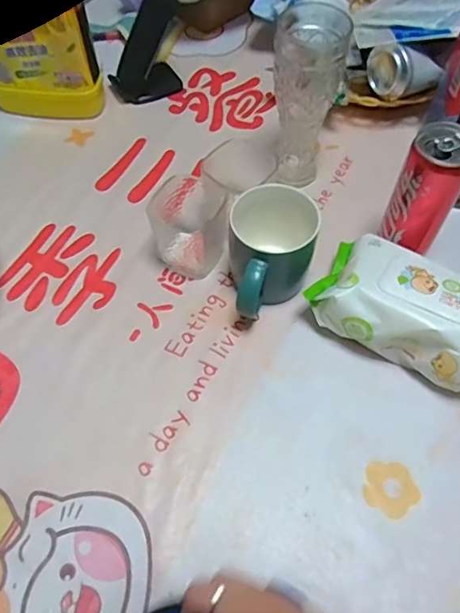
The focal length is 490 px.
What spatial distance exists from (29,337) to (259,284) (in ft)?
0.780

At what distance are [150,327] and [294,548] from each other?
247 millimetres

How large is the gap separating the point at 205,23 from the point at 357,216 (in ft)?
1.439

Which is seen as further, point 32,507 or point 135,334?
point 135,334

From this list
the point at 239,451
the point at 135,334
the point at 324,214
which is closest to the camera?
the point at 239,451

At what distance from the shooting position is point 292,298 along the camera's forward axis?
1.672 feet

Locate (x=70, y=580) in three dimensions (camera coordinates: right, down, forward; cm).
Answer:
(-12.5, 21.6, 37.0)

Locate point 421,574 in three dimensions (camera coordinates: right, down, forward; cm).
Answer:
(15.1, 21.1, 37.4)

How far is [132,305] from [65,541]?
23.2 centimetres

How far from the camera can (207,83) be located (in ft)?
2.356

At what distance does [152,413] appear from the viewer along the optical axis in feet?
1.467

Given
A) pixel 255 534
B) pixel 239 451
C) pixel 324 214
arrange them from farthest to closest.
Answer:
1. pixel 324 214
2. pixel 239 451
3. pixel 255 534

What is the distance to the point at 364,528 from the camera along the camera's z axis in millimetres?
392

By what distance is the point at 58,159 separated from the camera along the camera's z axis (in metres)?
0.638

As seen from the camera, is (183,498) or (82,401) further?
(82,401)

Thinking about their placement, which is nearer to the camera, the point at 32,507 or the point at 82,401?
the point at 32,507

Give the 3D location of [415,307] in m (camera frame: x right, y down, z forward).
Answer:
(0.158, 0.002, 0.423)

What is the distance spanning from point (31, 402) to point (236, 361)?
197 millimetres

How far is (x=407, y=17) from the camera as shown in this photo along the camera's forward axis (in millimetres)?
663

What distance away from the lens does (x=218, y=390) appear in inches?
18.06

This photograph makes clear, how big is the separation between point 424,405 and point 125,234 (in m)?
0.363

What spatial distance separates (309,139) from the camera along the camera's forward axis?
56.1 centimetres

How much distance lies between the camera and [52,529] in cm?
39.1
